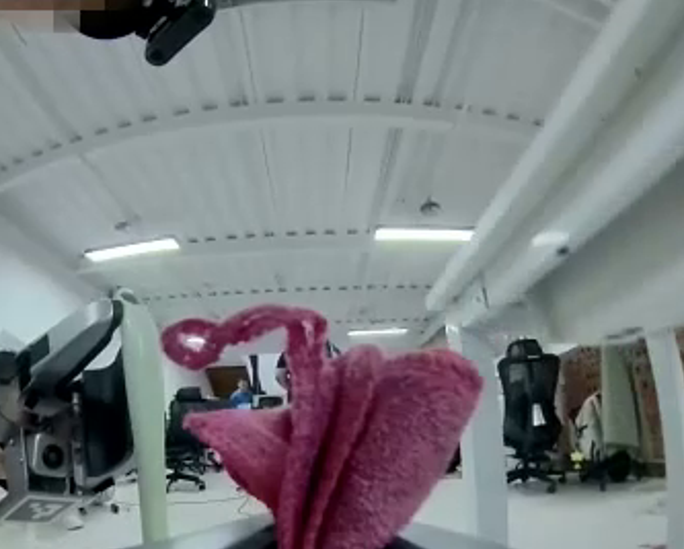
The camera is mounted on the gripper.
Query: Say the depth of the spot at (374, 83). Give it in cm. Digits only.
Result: 234.9
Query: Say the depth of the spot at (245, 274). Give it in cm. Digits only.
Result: 469.2
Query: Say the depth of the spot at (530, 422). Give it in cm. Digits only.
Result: 188.2
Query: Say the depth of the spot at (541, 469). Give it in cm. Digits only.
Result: 183.7
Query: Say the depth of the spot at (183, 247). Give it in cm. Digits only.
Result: 388.7
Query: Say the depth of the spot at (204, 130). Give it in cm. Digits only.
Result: 235.3
